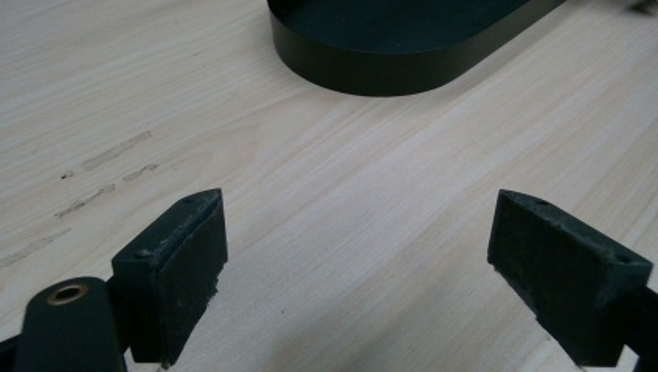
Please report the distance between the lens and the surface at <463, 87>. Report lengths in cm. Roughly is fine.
22

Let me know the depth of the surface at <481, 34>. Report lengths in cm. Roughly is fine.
21

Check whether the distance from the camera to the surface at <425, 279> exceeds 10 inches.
no

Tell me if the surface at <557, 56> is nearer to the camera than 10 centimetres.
no

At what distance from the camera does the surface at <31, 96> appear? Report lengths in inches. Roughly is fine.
9

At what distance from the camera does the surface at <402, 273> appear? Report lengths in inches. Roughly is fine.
6

